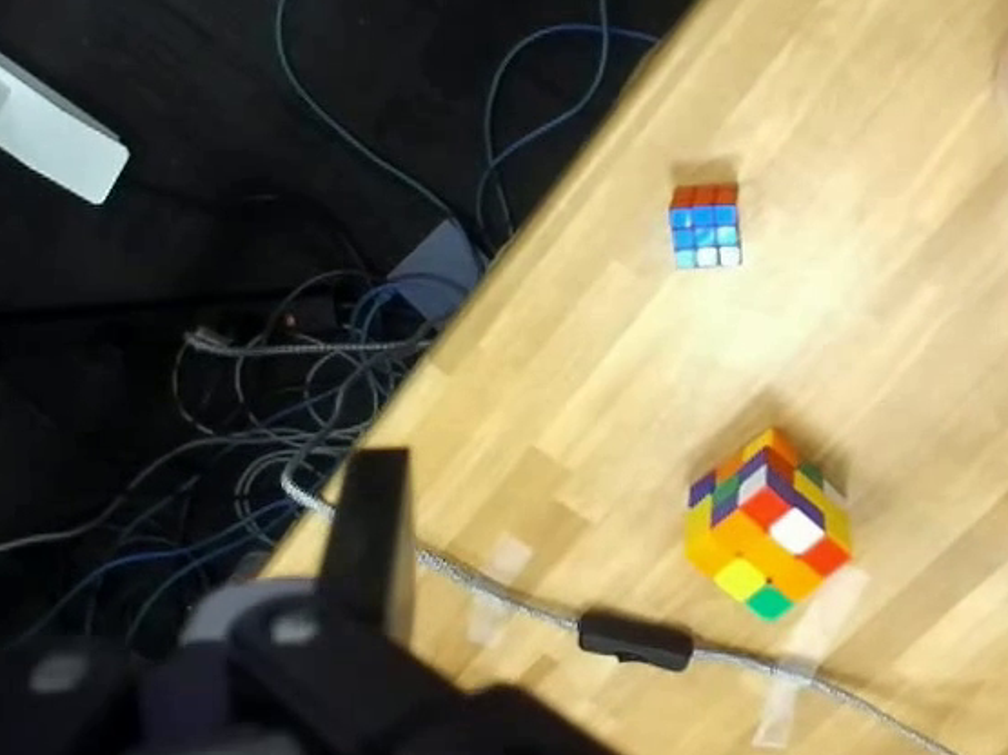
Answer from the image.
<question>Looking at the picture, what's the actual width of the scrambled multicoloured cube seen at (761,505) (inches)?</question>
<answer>Probably around 3 inches.</answer>
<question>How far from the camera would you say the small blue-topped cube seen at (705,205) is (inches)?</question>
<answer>That's 23 inches.</answer>
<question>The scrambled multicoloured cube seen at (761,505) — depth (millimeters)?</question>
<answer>Roughly 605 millimeters.</answer>
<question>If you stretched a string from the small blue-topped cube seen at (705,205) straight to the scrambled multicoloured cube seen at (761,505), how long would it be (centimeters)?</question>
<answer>roughly 14 centimeters</answer>
